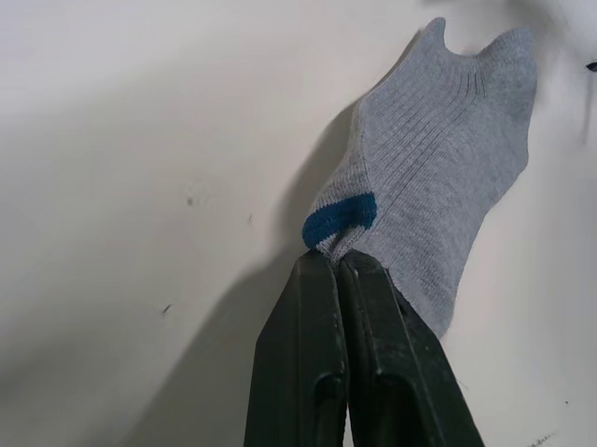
Input: i need the depth for the spot at pixel (100,349)
Report lengths in inches.
Output: 3.4 in
Input: Figure out whether the spot at pixel (462,74) or the spot at pixel (255,174) is nearer the camera.
Output: the spot at pixel (255,174)
Input: Say whether the spot at pixel (275,223) sits closer to the lens than the spot at pixel (441,64) does. Reply YES or NO.
Output: YES
Input: Can you tell how far the spot at pixel (191,245) is from the camera? Report lengths in inches.
Output: 4.2 in
Input: Distance of the spot at pixel (513,54) from the lens? Report lengths in inches.
Output: 6.5 in
Input: In three-dimensional space, how far apart are the spot at pixel (513,54) and the spot at pixel (255,174)? Report lengths in inches.
Output: 5.3 in
